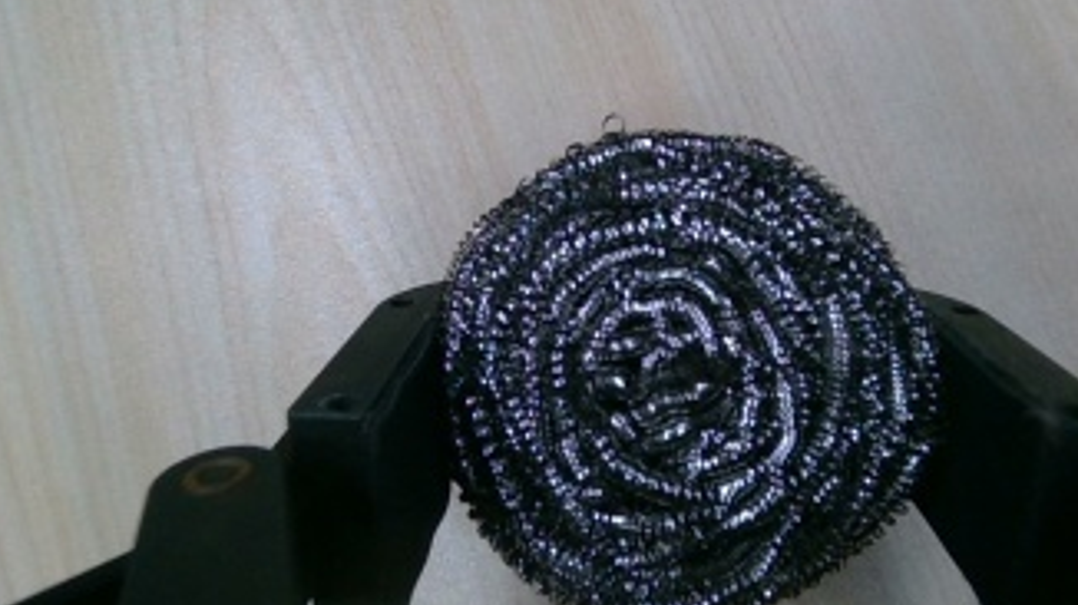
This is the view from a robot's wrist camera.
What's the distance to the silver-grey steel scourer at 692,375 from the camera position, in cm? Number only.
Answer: 7.5
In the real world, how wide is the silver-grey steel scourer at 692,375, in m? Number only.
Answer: 0.053
